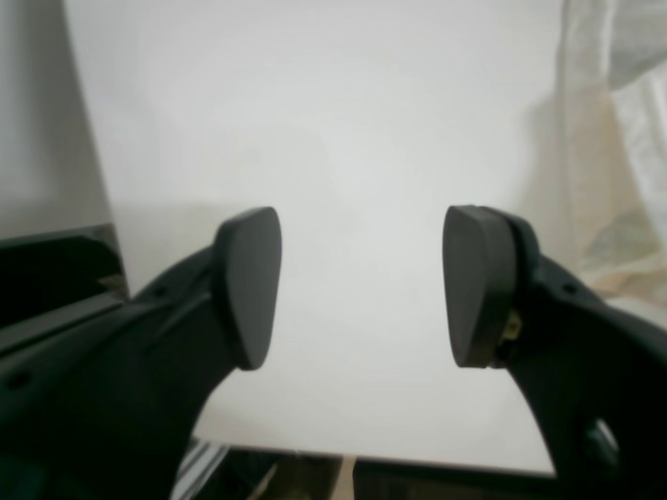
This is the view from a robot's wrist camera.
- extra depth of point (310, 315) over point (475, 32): 6.3 cm.
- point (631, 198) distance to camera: 16.2 cm.
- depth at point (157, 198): 27.3 cm.
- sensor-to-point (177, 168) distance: 26.2 cm.
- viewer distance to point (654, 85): 15.3 cm.
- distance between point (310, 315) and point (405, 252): 7.4 cm.
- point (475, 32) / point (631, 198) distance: 10.9 cm.
